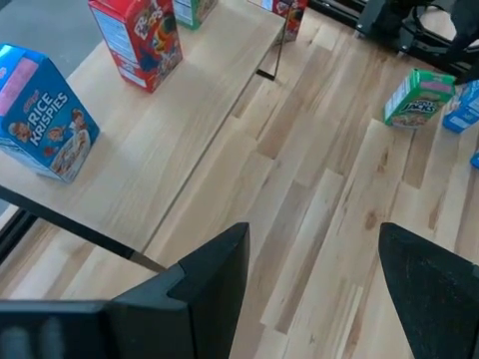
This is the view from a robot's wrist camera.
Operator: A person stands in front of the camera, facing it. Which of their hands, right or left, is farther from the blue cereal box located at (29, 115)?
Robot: Left.
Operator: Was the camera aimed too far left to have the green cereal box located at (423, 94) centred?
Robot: Yes.
